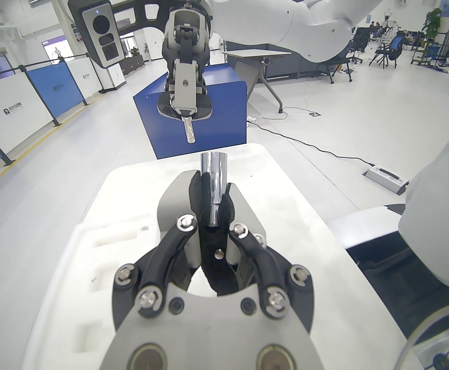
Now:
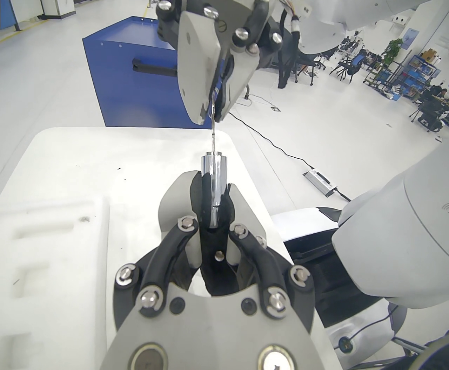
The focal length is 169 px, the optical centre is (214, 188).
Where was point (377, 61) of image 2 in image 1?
[420, 38]
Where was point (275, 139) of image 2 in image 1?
[321, 143]
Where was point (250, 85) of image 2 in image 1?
[282, 99]
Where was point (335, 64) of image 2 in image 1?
[373, 54]
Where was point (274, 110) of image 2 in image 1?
[314, 116]
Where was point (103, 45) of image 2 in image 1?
[148, 97]
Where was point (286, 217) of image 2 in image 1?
[347, 220]
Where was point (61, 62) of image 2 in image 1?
[122, 122]
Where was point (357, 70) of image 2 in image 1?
[399, 53]
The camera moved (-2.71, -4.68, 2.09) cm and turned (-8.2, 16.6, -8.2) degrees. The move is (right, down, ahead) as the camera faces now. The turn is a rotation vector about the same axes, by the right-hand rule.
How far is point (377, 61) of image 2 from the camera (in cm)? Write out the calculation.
In image 1: (420, 38)
Lens distortion: too large to triangulate
Depth ≈ 425.5 cm
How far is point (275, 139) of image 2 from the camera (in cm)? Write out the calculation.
In image 1: (321, 143)
Lens distortion: small
Without the rotation = (321, 143) rotated by (8.2, -16.6, 8.2) degrees = (271, 135)
Disparity in x = 271 - 275 = -4 px, too small to triangulate
Depth ≈ 188.9 cm
